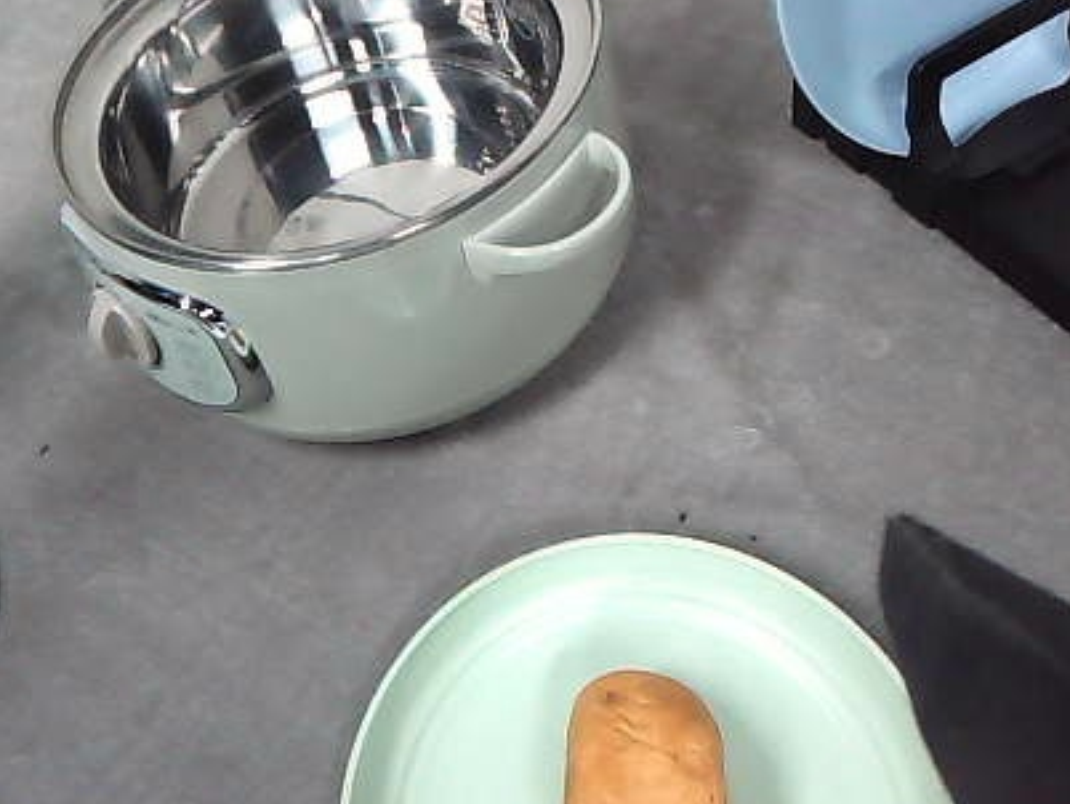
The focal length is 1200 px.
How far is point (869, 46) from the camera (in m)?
0.55
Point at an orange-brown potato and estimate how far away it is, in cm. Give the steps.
Pixel: (642, 800)
Endpoints: (568, 792), (725, 792)
Apparent size = 725 - 568 = 157 px
Actual size ≈ 4.8 cm
Distance = focal length · actual size / apparent size = 1200 · 4.8 / 157 = 36.7 cm
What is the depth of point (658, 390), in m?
0.53
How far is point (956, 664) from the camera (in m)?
0.10
